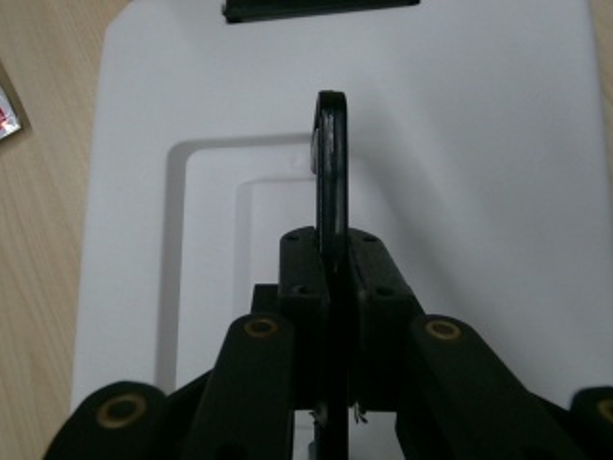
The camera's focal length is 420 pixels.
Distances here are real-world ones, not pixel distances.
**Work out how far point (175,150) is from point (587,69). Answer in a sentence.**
A string stretched from point (175,150) to point (587,69) would measure 0.166 meters.

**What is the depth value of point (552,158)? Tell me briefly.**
Point (552,158) has a depth from the camera of 0.159 meters.

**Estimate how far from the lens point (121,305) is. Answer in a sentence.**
The distance between the camera and point (121,305) comes out to 0.172 meters.

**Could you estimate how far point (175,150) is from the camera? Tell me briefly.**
In camera coordinates, point (175,150) has a depth of 0.179 meters.

